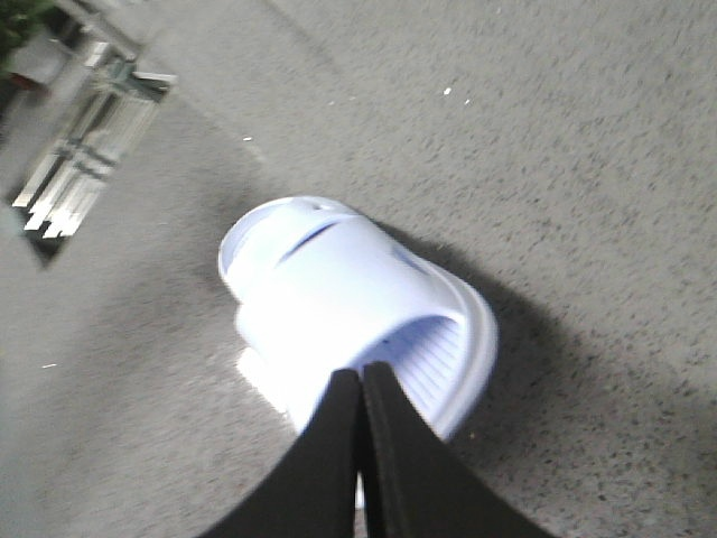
dist the surface at (441, 457) to the surface at (476, 166)?
Approximately 0.299 metres.
Is the surface at (258, 414) further away from the camera than the surface at (282, 31)? Answer yes or no.
No.
How far does the surface at (476, 166) lie from the point of view of this shot?
Approximately 0.357 metres.
What's the camera depth reading for the surface at (134, 87)?
Approximately 0.992 metres.
Depth estimate for the surface at (594, 164), please.
Approximately 0.303 metres.
farther from camera: the surface at (415, 65) or the surface at (441, 457)?
The surface at (415, 65).
If I drew a straight line from the surface at (594, 164) to the surface at (282, 31), how long would it be?
Approximately 0.475 metres.
